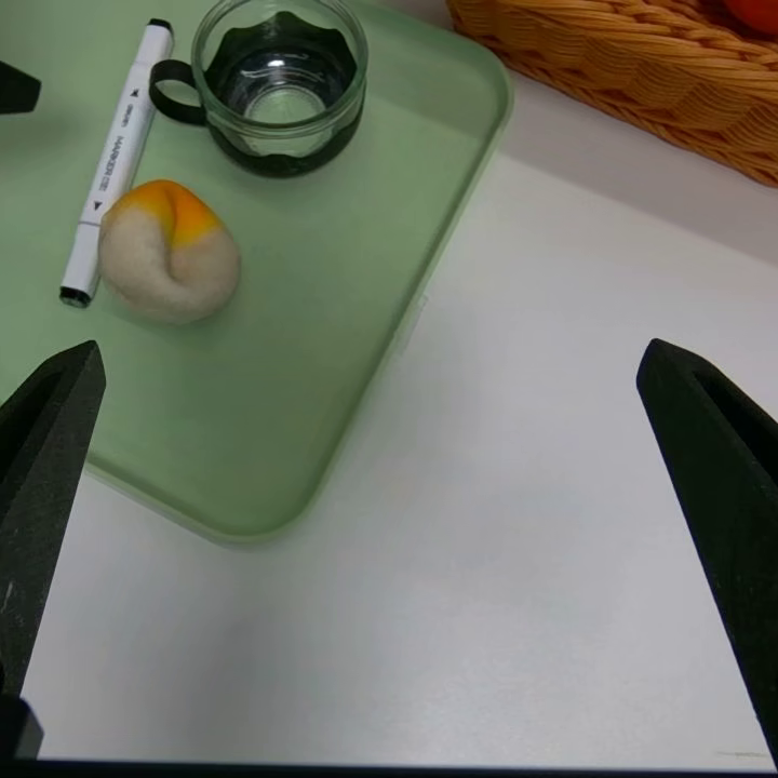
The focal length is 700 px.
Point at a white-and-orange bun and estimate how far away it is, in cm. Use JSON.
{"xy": [170, 252], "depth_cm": 29.5}
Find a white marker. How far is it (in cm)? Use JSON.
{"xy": [126, 136], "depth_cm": 33.6}
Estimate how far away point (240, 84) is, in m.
0.335
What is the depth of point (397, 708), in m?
0.285
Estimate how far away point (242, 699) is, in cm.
28.7
